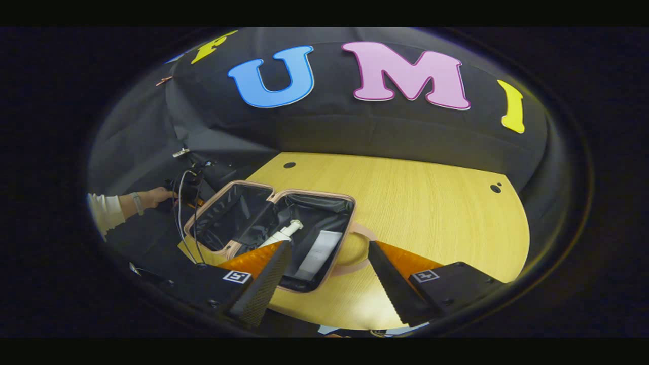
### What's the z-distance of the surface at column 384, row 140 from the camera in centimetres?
49.2cm.

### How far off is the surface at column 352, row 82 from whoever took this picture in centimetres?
32.0cm.

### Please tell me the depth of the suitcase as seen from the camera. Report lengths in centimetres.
40.9cm.

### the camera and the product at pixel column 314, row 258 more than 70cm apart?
Nope.

